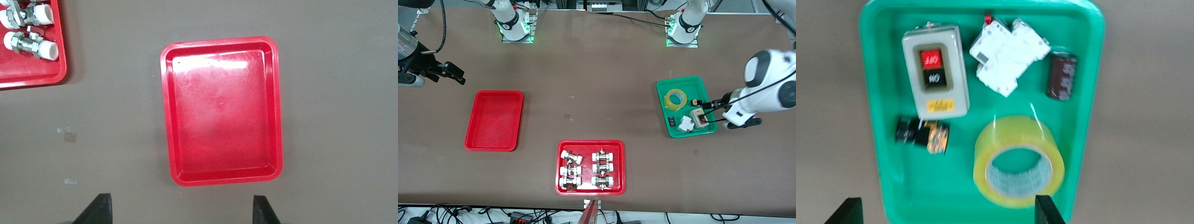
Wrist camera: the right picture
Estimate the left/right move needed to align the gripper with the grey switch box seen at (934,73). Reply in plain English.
The left-right offset of the grey switch box seen at (934,73) with respect to the end effector is 2.5 cm left.

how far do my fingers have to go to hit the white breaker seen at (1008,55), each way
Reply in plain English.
From the current fingertip position, the white breaker seen at (1008,55) is reached by moving 5.3 cm right, 8.7 cm up and 15.6 cm forward.

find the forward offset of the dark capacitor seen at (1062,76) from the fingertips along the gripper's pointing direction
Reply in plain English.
In the pointing direction, the distance still to close between the jaws and the dark capacitor seen at (1062,76) is 16.9 cm.

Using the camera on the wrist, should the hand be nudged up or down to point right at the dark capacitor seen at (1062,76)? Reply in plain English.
Pointing the TCP at the dark capacitor seen at (1062,76) means moving it in the image up.

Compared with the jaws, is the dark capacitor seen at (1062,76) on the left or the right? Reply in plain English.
The lateral correction needed for the dark capacitor seen at (1062,76) is to the right.

